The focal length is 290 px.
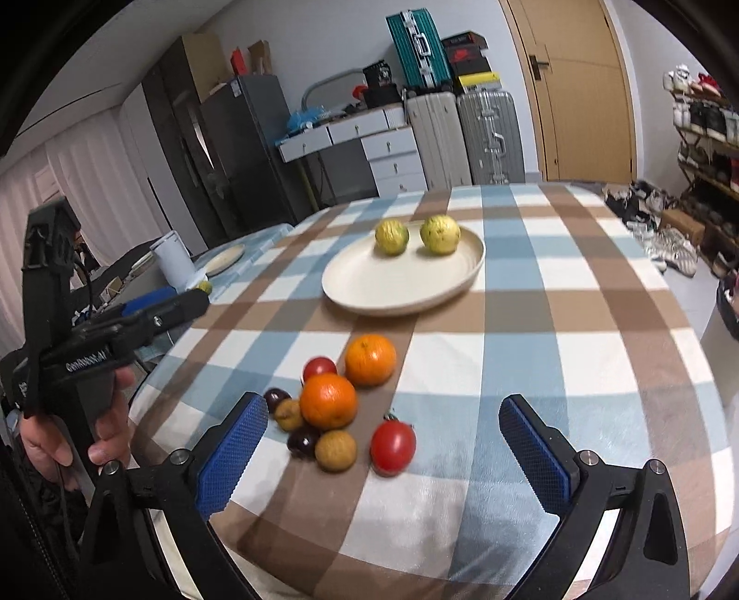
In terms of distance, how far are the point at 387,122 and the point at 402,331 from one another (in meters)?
1.768

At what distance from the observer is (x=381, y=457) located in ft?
0.515

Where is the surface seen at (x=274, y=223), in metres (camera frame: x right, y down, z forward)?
(-0.925, -0.823, 2.197)

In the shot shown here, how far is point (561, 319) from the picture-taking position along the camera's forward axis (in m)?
0.224

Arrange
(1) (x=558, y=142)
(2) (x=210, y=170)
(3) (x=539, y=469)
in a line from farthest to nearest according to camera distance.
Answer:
(2) (x=210, y=170), (1) (x=558, y=142), (3) (x=539, y=469)

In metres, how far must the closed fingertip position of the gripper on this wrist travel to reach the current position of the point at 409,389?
0.092

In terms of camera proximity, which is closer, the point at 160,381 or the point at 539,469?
the point at 539,469

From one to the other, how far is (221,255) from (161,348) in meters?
0.452

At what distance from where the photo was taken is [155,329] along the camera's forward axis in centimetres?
12.5

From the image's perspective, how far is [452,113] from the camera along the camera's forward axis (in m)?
1.329

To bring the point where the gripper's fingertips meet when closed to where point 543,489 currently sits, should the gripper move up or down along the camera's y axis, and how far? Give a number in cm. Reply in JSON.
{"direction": "down", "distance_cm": 1.7}

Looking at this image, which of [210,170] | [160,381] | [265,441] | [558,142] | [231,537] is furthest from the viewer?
[210,170]

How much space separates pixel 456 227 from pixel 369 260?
13.0cm

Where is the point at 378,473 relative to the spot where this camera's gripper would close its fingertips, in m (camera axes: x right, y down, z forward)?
(-0.004, 0.066, 0.040)

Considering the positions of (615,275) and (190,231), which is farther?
(190,231)

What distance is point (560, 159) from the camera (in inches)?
65.47

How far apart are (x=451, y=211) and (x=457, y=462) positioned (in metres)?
0.437

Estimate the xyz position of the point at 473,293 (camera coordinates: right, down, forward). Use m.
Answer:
(0.095, -0.027, 0.286)

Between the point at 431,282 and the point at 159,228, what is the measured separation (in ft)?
12.348

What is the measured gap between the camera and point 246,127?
63.01 inches

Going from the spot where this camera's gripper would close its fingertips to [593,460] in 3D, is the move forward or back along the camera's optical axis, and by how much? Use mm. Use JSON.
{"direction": "back", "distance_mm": 70}

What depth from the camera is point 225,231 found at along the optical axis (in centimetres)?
246.8

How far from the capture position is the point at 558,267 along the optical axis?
0.916 ft

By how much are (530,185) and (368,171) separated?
1.940 meters

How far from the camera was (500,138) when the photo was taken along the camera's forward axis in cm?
133.4

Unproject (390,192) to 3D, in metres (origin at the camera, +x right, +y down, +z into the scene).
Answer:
(0.052, -0.880, 1.830)

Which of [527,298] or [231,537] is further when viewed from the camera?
[527,298]
